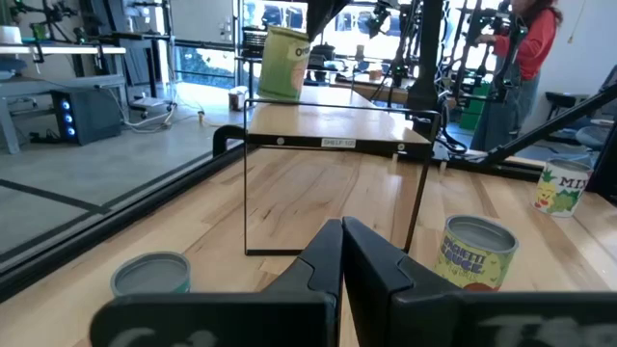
Query: Need to align with the green can near <284, 63>: what's my horizontal and vertical correction?
Result: left by 4.8 cm / up by 5.6 cm
Query: Looking down the gripper's axis, how far ahead of the tips is the green can near <284, 63>?
Result: 36.3 cm
